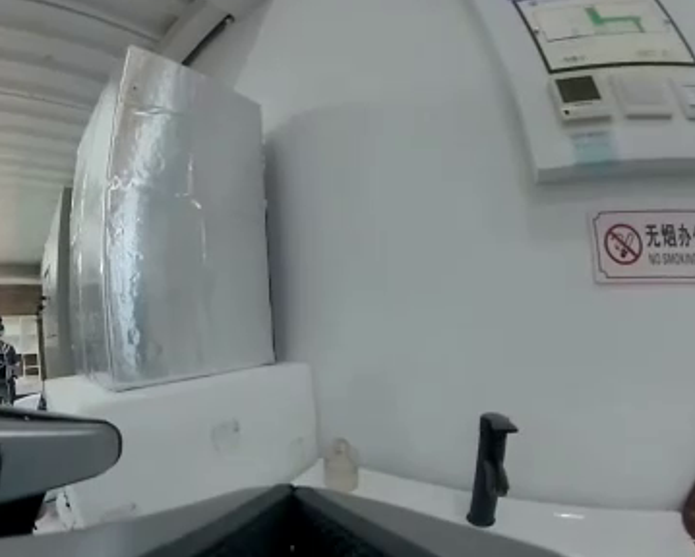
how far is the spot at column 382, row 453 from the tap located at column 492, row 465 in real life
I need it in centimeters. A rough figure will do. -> ~25 cm
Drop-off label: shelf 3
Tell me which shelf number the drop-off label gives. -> The drop-off label gives shelf 3.
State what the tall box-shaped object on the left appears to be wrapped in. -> It appears to be wrapped in shiny, clear plastic film.
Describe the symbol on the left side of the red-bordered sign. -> A red circle with a slash over a cigarette
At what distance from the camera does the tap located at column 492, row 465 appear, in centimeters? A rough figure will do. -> ~34 cm
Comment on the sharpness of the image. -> The image is somewhat soft, with fine details looking a little blurry.
